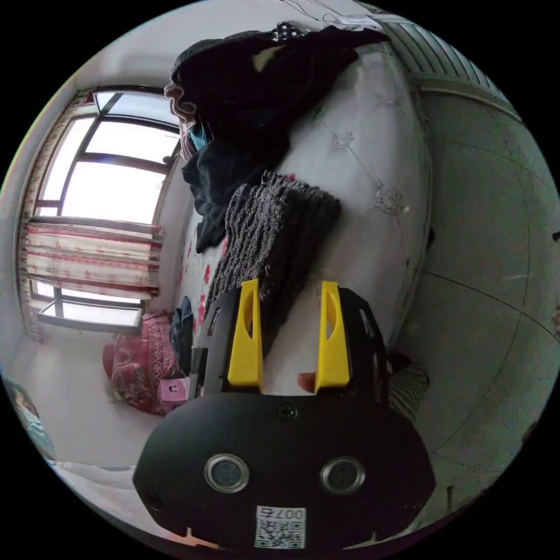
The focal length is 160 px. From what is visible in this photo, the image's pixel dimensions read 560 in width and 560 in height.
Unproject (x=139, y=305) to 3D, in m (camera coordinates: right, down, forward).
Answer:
(-2.204, 0.282, 1.944)

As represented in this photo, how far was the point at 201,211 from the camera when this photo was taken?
28.67 inches

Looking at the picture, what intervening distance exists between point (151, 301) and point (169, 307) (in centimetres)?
28.0

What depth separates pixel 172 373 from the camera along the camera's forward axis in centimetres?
128.7

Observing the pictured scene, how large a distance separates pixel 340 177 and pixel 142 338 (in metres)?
2.292

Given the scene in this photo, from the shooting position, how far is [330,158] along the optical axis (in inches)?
9.44

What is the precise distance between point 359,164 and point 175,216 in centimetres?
228.7

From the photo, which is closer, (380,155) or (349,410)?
(349,410)

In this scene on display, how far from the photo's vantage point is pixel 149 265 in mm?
1722

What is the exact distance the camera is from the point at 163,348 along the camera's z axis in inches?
57.69

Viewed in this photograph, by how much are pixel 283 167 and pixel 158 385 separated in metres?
1.958

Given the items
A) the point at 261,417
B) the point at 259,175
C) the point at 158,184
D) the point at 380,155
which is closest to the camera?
the point at 261,417

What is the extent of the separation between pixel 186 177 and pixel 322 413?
92.5 cm

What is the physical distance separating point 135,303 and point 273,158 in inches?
110.55

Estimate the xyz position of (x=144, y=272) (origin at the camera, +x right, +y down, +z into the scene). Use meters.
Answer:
(-1.809, -0.186, 1.709)

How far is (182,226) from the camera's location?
185.2 cm

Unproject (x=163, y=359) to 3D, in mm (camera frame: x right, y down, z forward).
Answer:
(-1240, 754, 1348)

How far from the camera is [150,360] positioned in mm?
1264

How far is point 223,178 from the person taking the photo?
1.336ft

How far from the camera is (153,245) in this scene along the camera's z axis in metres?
1.667

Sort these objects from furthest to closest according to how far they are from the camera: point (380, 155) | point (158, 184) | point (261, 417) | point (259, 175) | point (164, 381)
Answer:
point (158, 184) → point (164, 381) → point (259, 175) → point (380, 155) → point (261, 417)

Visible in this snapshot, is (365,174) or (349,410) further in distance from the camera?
(365,174)

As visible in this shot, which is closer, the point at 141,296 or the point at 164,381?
the point at 164,381
